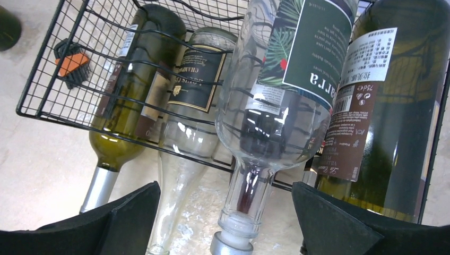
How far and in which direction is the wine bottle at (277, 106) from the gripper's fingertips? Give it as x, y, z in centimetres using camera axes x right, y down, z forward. [3.5, -5.2, 0.9]
